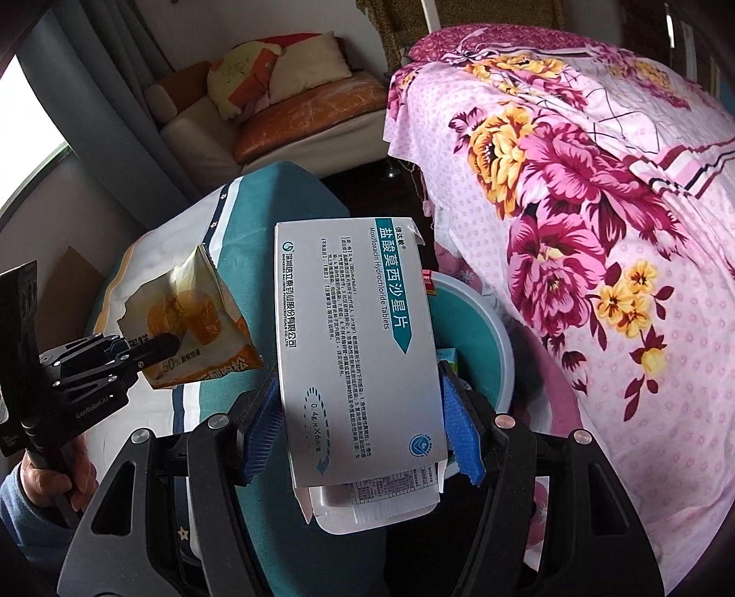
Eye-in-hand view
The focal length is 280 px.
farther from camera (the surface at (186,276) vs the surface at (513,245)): surface at (513,245)
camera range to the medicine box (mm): 105
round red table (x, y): no round red table in view
